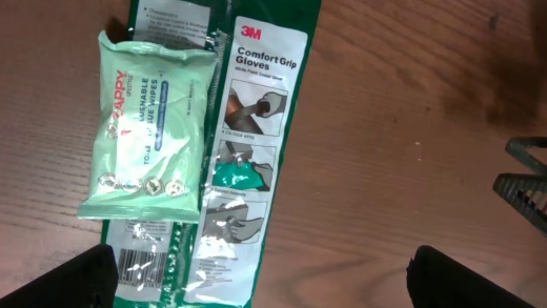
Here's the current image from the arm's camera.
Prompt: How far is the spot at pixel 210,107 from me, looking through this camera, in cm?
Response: 25.7

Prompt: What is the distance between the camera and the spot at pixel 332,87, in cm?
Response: 30.2

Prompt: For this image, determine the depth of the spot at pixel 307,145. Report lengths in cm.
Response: 30.8

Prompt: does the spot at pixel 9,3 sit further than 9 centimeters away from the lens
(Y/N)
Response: Y

